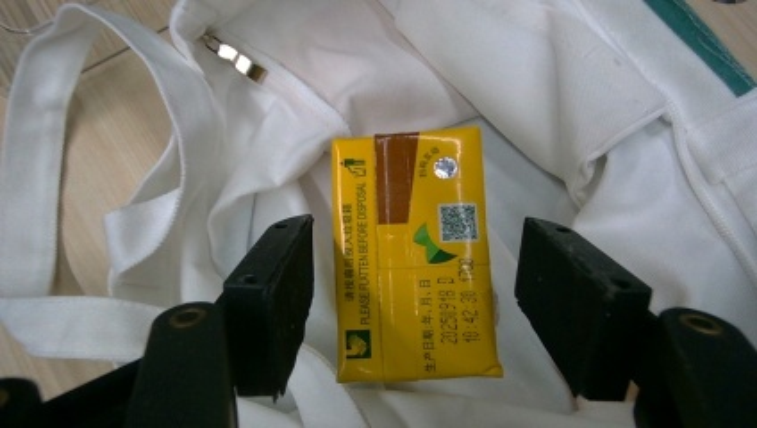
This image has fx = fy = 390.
Compared to 5.8 cm, is the yellow juice carton wider? Format: JSON
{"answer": false}
Who is nearer to the camera, the yellow juice carton or the white cloth bag? Format: JSON
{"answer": "yellow juice carton"}
Roughly how long would you say the yellow juice carton is (cm)? No need to be exact. Format: JSON
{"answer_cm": 6}
Find the distance between the white cloth bag near (623,122) and the yellow juice carton near (411,245). I need it in cm. No need to be exact. Format: JSON
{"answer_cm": 12}
